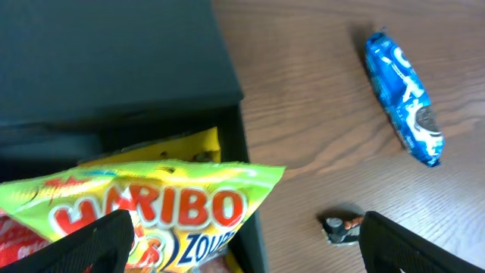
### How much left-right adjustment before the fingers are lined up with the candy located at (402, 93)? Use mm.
right 195

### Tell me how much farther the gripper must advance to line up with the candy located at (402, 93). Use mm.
224

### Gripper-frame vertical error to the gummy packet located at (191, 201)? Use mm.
down 24

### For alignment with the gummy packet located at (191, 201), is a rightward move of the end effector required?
No.

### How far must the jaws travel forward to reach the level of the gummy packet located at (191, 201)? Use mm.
41

